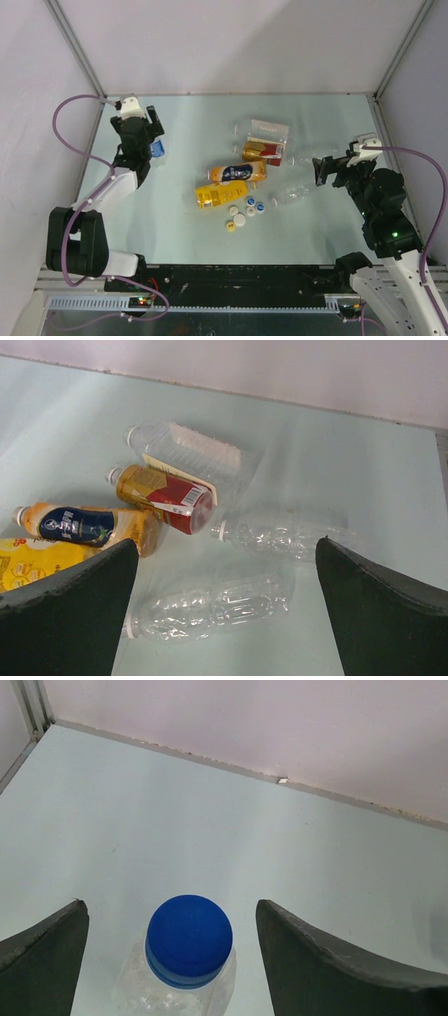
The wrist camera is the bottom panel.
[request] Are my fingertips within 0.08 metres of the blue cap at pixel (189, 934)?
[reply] yes
